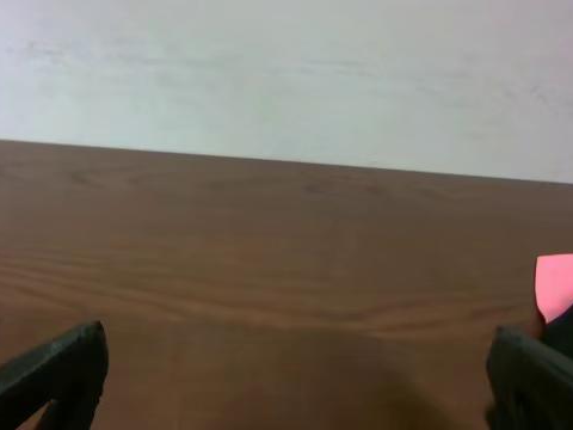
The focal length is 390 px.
* **depth reading for the spot at x=289, y=352:** 300 millimeters
* **distance between the spot at x=109, y=401 and the spot at x=325, y=36:** 471 millimeters
* **the spot at x=109, y=401 range from camera:** 258 millimeters
* **the spot at x=405, y=389 camera range:** 275 millimeters
* **the spot at x=533, y=364 to the spot at x=336, y=397 dist:** 216 millimeters
* **the spot at x=533, y=364 camera range:** 75 millimeters
* **measured depth of the spot at x=325, y=36:** 510 millimeters
* **which farther the spot at x=93, y=215 or the spot at x=336, y=397:** the spot at x=93, y=215
